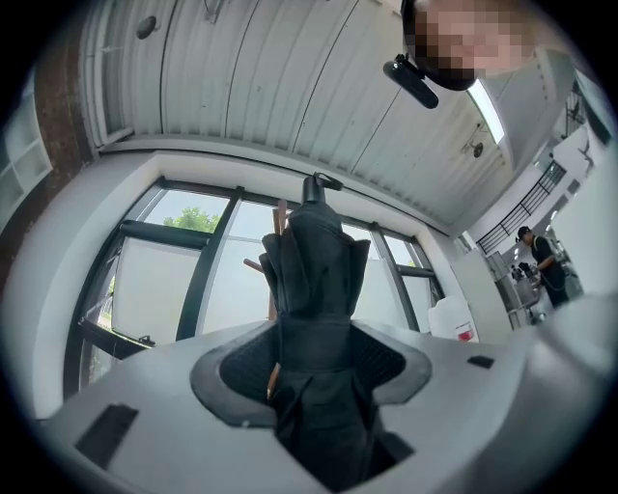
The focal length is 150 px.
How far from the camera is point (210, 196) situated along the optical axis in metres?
1.267

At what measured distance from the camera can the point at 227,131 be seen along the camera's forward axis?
1.098 metres

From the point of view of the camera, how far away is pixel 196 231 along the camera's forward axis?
89.9cm

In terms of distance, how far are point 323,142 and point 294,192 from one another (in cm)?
60.9

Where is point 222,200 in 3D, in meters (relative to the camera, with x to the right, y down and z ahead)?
(-0.889, -0.480, 1.300)

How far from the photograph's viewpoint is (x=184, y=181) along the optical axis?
116.2cm

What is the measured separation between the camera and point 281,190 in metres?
1.403

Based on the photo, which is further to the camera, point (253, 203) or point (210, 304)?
point (253, 203)

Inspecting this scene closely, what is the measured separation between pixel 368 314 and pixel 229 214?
4.562ft

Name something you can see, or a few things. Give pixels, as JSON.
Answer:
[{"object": "ribbed white ceiling", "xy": [289, 87]}, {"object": "umbrella", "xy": [314, 281]}]

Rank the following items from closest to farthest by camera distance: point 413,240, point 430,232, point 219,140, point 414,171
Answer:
point 219,140
point 414,171
point 430,232
point 413,240

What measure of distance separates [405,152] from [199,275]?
2.248m

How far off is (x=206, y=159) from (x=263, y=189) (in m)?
0.620

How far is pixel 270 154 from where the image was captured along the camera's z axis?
1.193 m

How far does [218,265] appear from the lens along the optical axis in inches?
35.87

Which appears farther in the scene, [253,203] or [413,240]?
[413,240]

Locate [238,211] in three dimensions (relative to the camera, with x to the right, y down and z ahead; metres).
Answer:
(-0.690, -0.341, 1.276)

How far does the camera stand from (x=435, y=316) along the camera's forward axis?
665mm
